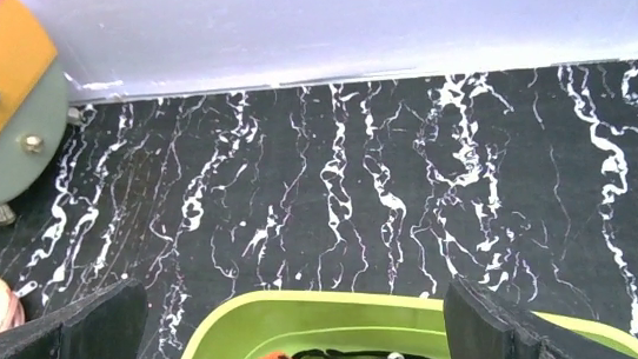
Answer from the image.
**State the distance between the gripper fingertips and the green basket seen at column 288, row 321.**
approximately 28.6 cm

